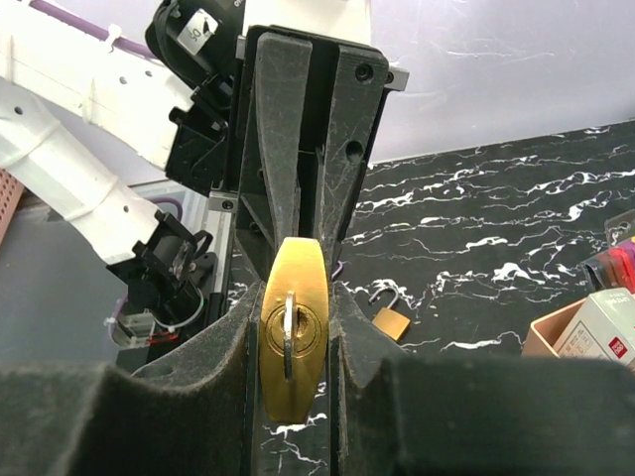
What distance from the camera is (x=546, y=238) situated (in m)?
0.541

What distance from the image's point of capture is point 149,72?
0.304 m

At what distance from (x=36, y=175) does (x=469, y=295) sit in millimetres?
463

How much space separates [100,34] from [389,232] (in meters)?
0.409

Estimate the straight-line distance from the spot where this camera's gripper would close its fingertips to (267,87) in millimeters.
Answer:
87

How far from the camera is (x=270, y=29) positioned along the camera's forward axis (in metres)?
0.179

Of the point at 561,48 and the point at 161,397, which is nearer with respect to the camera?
the point at 161,397

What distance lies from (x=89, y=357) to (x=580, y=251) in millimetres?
625

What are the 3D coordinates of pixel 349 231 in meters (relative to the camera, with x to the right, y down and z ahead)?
(0.046, -0.009, 0.611)

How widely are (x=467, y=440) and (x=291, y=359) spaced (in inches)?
2.79

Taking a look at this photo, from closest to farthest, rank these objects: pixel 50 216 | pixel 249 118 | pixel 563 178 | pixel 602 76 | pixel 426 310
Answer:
pixel 249 118
pixel 426 310
pixel 563 178
pixel 602 76
pixel 50 216

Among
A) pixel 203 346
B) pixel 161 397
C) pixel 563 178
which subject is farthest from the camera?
pixel 563 178

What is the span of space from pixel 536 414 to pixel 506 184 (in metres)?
0.649

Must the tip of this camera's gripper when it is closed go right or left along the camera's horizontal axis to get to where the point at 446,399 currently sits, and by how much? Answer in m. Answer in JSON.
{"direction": "right", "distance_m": 0.019}

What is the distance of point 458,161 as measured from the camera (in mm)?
676

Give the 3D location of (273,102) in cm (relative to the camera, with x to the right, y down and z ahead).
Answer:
(-1.8, -5.6, 17.8)

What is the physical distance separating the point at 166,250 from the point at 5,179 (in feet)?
1.735

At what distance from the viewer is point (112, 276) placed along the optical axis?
63.6 centimetres

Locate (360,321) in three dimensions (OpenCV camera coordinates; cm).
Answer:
(1.1, 2.1, 10.8)

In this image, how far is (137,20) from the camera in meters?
0.590

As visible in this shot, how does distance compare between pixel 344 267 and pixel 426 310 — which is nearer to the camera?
pixel 426 310

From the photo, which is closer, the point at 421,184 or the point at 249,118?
the point at 249,118

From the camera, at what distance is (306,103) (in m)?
0.188

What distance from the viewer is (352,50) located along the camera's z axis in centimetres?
18.2

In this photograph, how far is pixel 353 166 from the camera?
0.610 feet

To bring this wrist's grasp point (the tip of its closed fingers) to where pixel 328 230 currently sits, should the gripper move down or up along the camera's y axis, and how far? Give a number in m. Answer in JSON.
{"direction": "up", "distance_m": 0.022}

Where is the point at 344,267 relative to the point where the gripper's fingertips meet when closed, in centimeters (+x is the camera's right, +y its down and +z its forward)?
(4.3, 1.9, 41.8)
